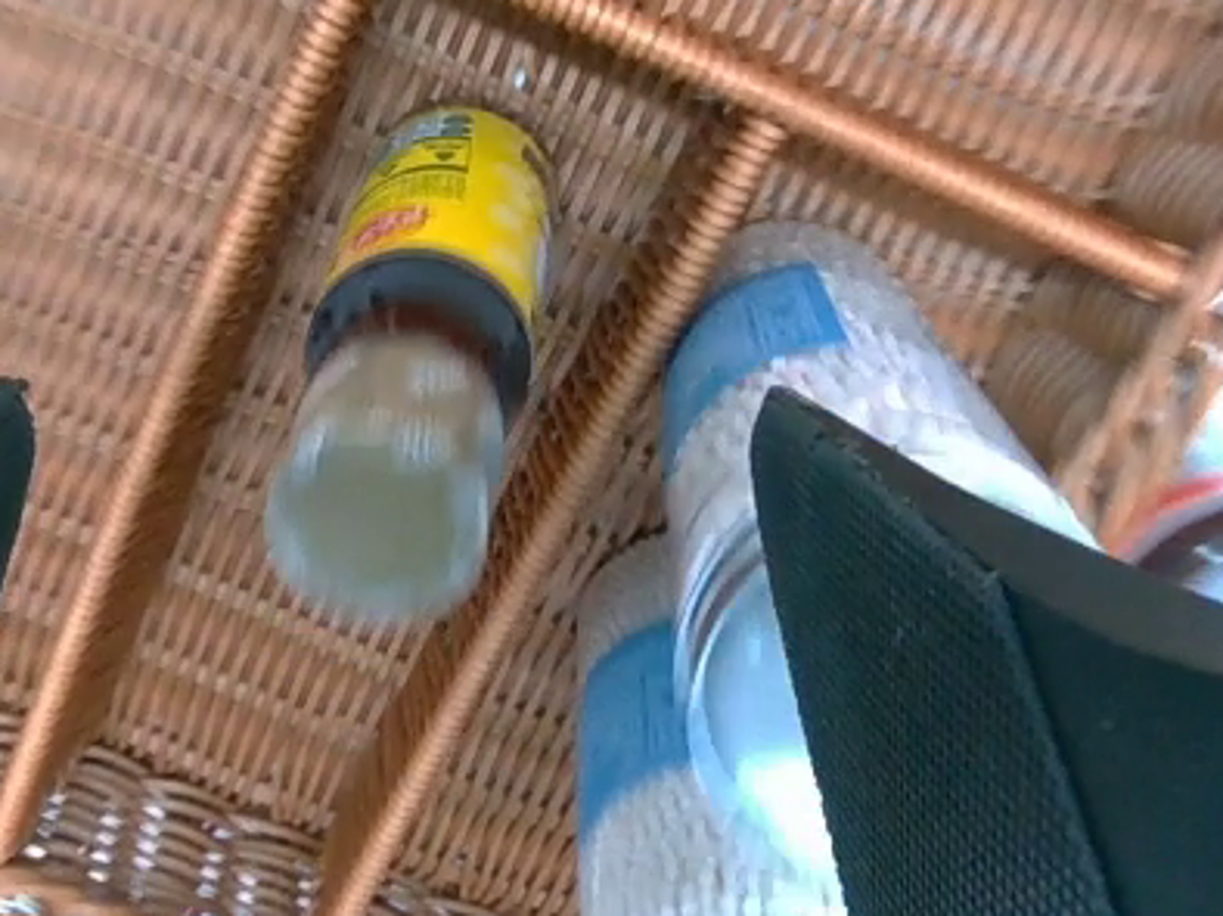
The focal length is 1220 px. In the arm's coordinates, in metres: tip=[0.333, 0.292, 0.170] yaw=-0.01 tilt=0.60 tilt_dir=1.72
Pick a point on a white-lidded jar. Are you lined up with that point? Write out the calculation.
White-lidded jar: pixel (696, 914)
Spot straight below the gripper: (387, 414)
Gap right in the image ≈ 0.047 m
Gap up in the image ≈ -0.096 m
Image right, in the arm's axes = (cos(yaw), sin(yaw)) = (cos(-0.01), sin(-0.01)) = (1.000, -0.010)
Image up, in the arm's axes = (-sin(yaw), cos(yaw)) = (0.010, 1.000)
Move = gap right × image right + gap up × image up = 0.047 × (1.000, -0.010) + (-0.096) × (0.010, 1.000) = (0.046, -0.096) m
Goal = tip + move = (0.333, 0.292) + (0.046, -0.096) = (0.379, 0.196) m
Distance to move = √(0.046² + (-0.096)²) = 0.106 m
Lined up (within 0.02 m)? 0.106 ≥ 0.02, so no
